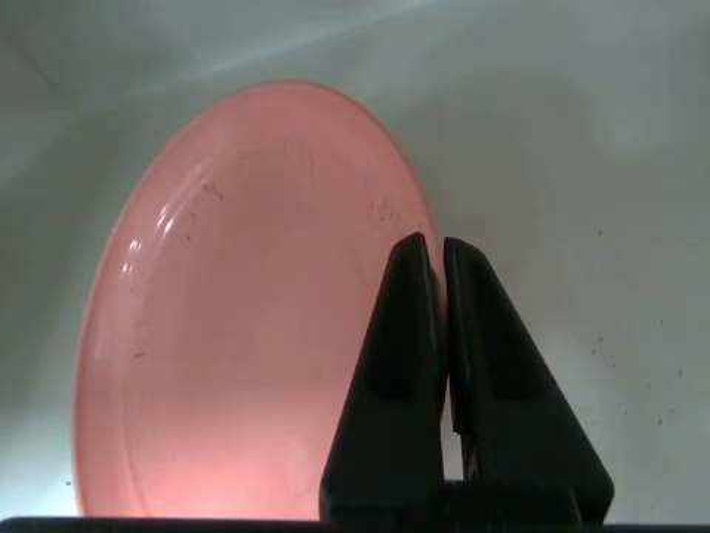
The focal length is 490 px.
Pick the farther one: point <120, 330> or point <241, 131>.
Answer: point <120, 330>
Pick the farther one: point <664, 475> or point <182, 495>.
Answer: point <182, 495>
Camera-to-point <261, 508> range (millimeters)?
Answer: 160mm
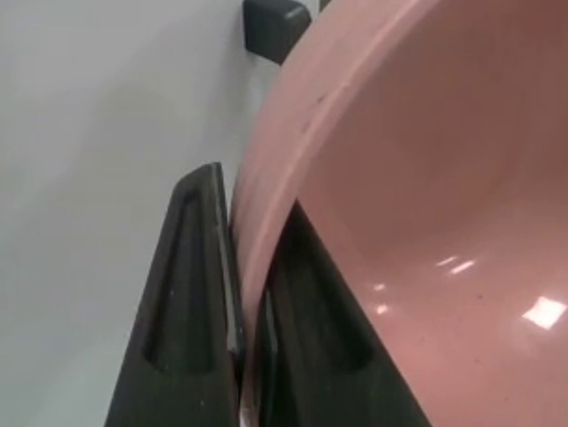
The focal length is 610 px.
Pick the farther one: point <416, 371> or point <172, 381>.
Answer: point <416, 371>
Pick the farther one: point <53, 161> or point <228, 330>.
Answer: point <53, 161>
Camera-to-point <168, 297> range (millimeters)?
Answer: 86mm
